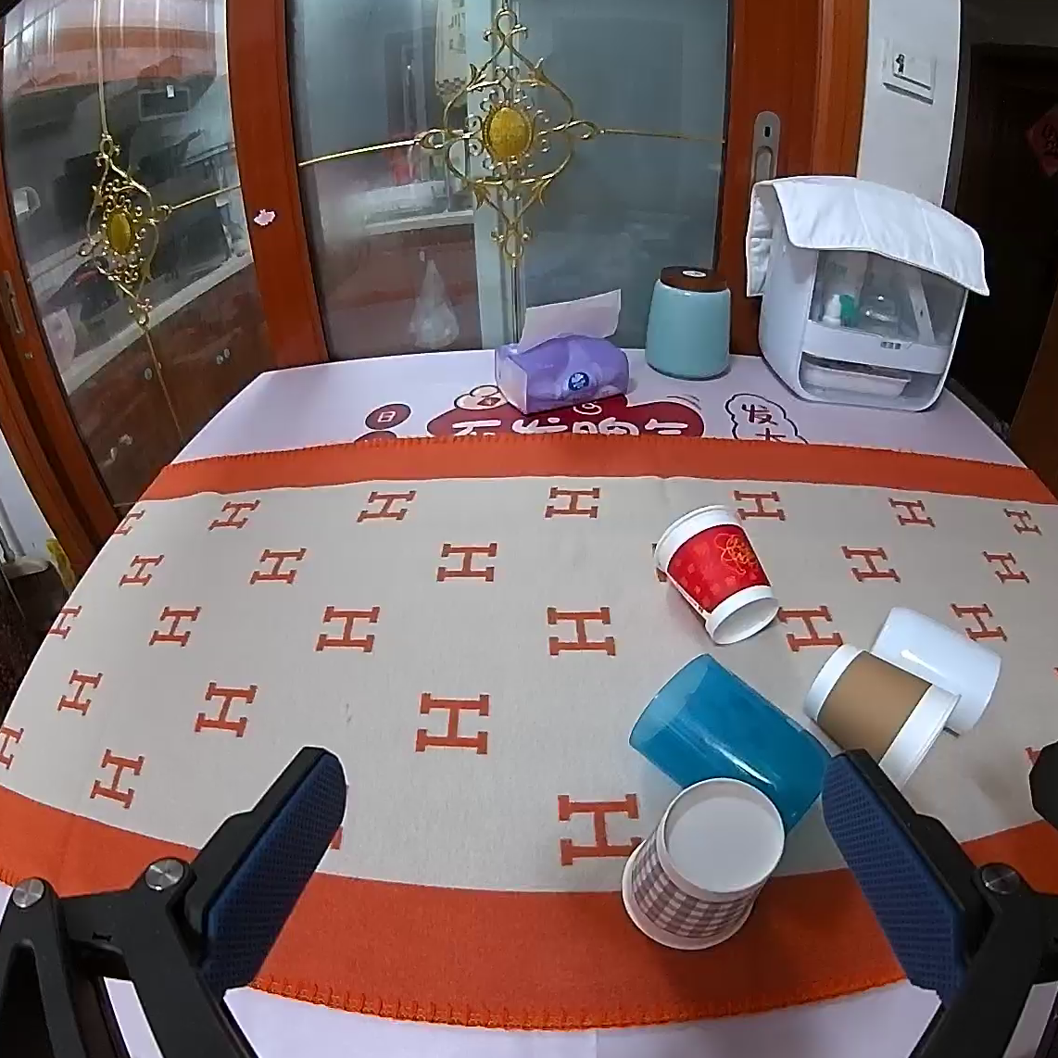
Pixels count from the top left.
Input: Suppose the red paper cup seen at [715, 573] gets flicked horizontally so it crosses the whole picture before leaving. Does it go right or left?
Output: Left.
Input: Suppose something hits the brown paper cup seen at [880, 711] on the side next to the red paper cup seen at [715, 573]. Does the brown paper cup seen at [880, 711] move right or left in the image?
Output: Right.
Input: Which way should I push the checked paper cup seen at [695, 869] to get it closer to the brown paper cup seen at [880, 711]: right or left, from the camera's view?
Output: Right.
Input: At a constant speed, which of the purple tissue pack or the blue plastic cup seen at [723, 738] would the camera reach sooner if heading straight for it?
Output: The blue plastic cup.
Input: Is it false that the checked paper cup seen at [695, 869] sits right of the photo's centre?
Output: No.
